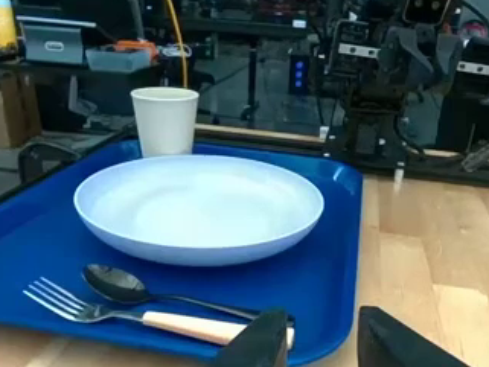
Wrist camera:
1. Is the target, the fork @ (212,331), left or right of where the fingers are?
Left, no doubt.
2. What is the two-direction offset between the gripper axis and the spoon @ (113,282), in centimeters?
You'd move 13.6 cm to the left and 10.2 cm down.
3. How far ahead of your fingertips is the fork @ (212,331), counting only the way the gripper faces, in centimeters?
The fork @ (212,331) is 20.6 cm ahead.
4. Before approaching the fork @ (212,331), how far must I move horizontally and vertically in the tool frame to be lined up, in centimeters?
Aligning the claw with the fork @ (212,331) in the gripper's frame takes 5.5 cm to the left and 11.9 cm down.
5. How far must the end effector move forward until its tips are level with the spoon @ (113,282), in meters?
I'd say 0.250 m.
